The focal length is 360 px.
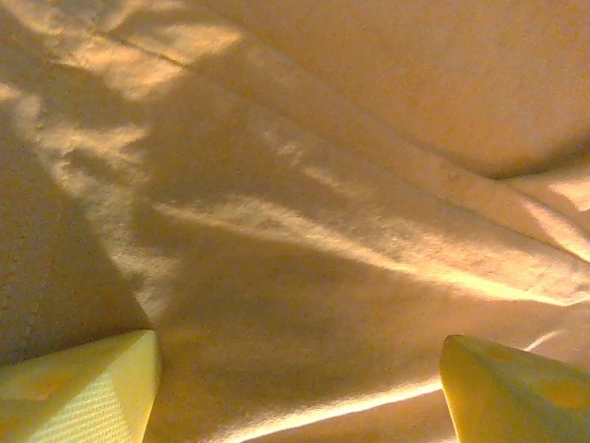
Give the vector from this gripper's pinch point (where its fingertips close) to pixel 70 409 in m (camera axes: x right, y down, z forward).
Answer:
(-0.039, -0.003, -0.033)

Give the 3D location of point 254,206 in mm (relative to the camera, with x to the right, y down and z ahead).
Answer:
(-10, -4, 93)

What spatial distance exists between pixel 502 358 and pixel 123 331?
0.088m

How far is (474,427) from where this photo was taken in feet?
0.252

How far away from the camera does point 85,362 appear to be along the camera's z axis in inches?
2.87

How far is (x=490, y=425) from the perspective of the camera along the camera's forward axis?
0.070m

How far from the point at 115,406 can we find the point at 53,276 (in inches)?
1.29

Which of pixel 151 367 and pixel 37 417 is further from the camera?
pixel 151 367

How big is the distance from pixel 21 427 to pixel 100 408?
1.6cm

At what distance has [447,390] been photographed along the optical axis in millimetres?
91

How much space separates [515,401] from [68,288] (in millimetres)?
96

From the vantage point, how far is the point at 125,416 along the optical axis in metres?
0.077

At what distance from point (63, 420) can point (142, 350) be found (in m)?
0.026

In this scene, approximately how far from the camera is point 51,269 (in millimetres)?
82

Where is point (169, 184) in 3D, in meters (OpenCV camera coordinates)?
(-0.031, -0.009, 0.088)

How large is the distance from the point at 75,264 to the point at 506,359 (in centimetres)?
9.8

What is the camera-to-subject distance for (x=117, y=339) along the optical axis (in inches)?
3.29

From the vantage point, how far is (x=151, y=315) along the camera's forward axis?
0.090 meters

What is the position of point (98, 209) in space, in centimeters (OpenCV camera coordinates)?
(-4.6, -0.3, 8.4)

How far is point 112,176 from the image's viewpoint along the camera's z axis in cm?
8.4

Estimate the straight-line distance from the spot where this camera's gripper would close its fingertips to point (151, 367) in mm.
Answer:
37

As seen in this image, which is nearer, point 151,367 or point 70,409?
point 70,409
